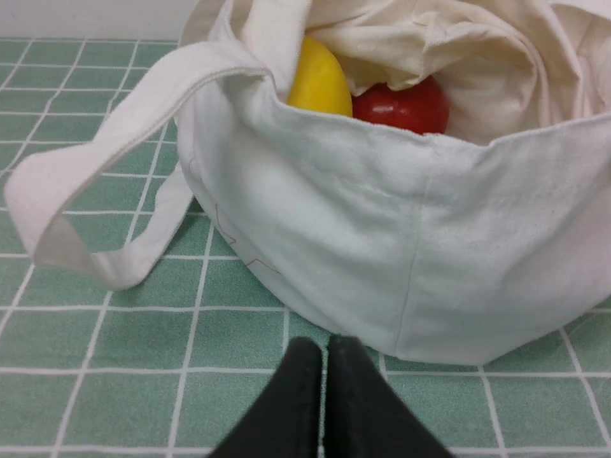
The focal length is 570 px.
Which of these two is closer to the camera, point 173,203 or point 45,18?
point 173,203

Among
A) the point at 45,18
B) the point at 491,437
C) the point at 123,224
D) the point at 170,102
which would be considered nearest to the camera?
the point at 170,102

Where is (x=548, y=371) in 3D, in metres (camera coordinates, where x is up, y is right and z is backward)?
(-0.069, 0.117, -0.276)

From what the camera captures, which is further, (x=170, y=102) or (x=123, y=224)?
(x=123, y=224)

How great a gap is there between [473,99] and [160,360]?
19.2 centimetres

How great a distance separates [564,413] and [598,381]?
28mm

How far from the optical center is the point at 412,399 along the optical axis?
0.859ft

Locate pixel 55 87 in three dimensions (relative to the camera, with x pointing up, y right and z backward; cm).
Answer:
(11.6, -20.5, -47.8)

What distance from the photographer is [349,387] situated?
9.2cm

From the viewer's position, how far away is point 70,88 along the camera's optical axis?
48.0 centimetres

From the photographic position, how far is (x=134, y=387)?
271mm

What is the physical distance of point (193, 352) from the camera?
28.4 centimetres

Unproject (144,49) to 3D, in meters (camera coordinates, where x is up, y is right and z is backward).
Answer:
(0.167, -0.149, -0.539)

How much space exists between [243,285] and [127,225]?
0.087 meters

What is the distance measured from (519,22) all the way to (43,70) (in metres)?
0.417

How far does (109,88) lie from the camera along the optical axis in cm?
48.2

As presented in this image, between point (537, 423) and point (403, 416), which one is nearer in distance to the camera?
point (403, 416)

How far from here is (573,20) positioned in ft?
0.683

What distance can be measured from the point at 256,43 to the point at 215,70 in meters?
0.034

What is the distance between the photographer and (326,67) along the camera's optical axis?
20.7cm

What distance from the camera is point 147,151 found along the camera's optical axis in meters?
0.408

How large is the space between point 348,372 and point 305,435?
20 millimetres

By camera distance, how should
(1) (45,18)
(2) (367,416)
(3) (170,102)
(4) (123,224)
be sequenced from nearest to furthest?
(2) (367,416)
(3) (170,102)
(4) (123,224)
(1) (45,18)
